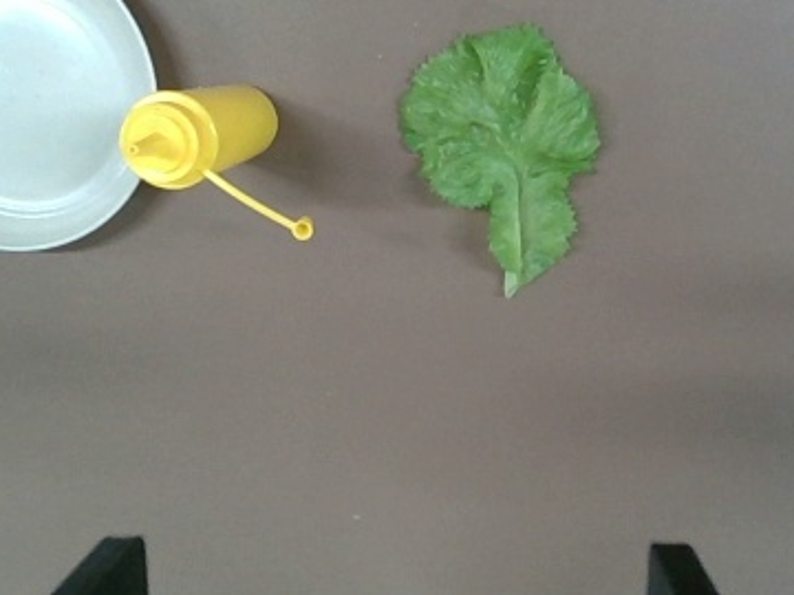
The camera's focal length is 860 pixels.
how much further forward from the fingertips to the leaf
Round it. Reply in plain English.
Projected onto the approach axis, the distance from the fingertips to the leaf comes to 38 cm.
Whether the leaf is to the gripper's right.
yes
